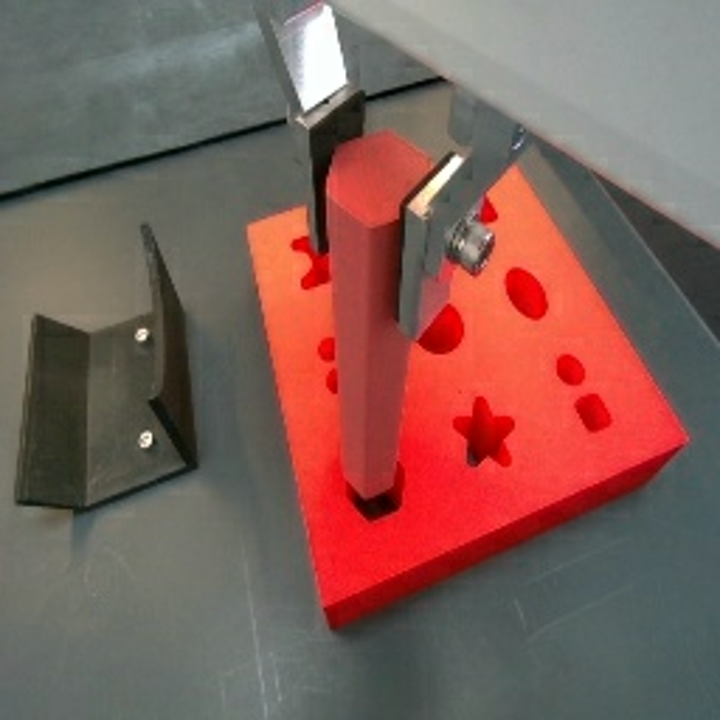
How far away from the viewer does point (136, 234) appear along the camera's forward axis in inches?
16.53

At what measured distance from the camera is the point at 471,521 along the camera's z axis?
0.24m

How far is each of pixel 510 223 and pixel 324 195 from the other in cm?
24.1

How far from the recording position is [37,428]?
0.968 ft

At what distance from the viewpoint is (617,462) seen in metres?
0.25

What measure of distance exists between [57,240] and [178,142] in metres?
0.14

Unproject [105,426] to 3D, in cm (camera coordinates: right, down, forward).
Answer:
(-18.3, 3.7, 32.3)

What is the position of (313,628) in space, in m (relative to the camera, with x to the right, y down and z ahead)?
(-0.023, 0.123, 0.266)

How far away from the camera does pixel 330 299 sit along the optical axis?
0.31 meters

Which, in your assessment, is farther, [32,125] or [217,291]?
[32,125]

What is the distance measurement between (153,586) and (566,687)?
254mm

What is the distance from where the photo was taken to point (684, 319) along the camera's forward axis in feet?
1.17

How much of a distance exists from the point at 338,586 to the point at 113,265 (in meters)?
0.32

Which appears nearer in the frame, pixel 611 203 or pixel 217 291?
pixel 217 291

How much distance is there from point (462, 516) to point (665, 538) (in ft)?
0.49

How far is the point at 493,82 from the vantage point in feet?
0.24

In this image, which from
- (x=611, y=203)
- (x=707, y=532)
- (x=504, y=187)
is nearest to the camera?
(x=707, y=532)

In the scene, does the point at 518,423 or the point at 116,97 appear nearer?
the point at 518,423

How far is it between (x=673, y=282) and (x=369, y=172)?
1.196 ft

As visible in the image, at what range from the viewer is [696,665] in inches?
9.88

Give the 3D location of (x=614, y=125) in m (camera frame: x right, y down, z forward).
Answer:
(0.038, -0.026, 0.063)

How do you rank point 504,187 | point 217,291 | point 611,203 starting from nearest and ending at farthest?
point 504,187 < point 217,291 < point 611,203

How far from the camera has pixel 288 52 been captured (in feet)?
0.38
